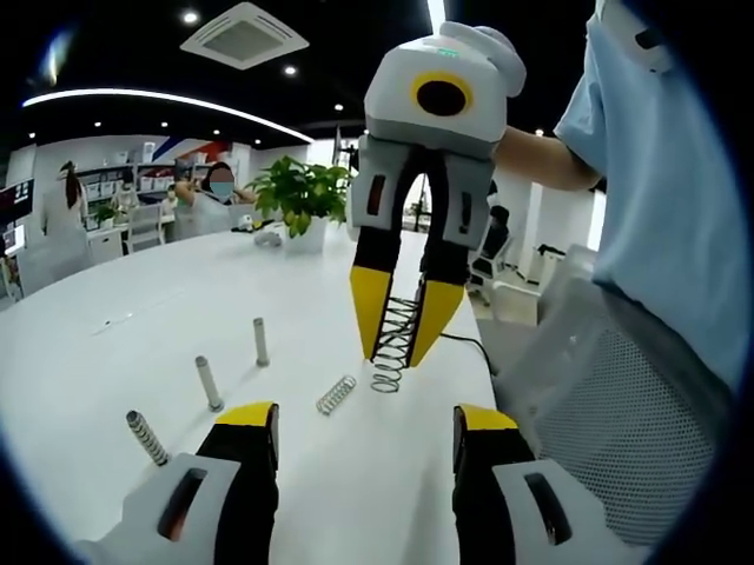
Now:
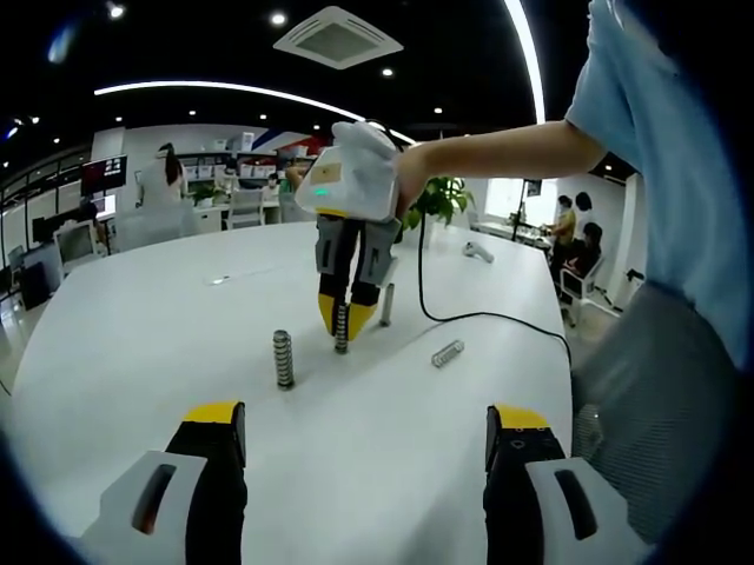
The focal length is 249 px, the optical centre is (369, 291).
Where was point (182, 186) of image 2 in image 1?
[81, 209]
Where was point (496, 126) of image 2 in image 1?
hidden
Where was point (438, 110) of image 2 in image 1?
[339, 106]
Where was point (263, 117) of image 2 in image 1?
[164, 124]
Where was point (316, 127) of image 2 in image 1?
[216, 132]
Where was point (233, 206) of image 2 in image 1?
[132, 225]
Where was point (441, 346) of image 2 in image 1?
[330, 383]
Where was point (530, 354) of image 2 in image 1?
[441, 371]
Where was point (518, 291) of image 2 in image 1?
hidden
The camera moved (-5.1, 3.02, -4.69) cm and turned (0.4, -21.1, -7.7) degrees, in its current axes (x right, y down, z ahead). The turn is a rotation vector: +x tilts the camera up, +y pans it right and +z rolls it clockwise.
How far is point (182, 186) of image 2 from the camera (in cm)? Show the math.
Match in image 1: (81, 209)
Lens distortion: too large to triangulate
Depth ≈ 171.5 cm
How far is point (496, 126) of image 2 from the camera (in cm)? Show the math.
Match in image 1: hidden, so can't triangulate
Depth ≈ 359.4 cm
